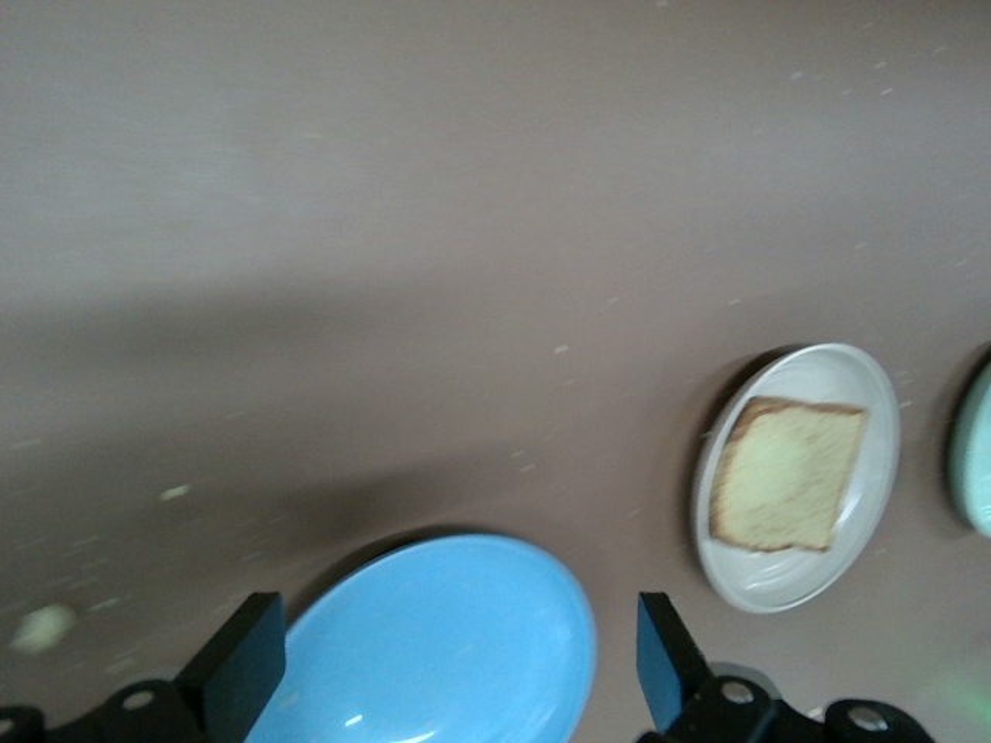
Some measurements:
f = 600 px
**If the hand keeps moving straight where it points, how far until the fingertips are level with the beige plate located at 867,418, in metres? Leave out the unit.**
0.300

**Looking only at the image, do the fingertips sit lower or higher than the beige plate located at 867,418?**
lower

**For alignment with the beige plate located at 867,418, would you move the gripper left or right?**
right

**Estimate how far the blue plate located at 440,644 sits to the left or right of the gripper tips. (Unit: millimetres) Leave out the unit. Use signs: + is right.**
-24

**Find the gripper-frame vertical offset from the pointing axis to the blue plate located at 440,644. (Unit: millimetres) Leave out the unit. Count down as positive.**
106

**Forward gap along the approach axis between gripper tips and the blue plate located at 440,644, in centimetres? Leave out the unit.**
17.0

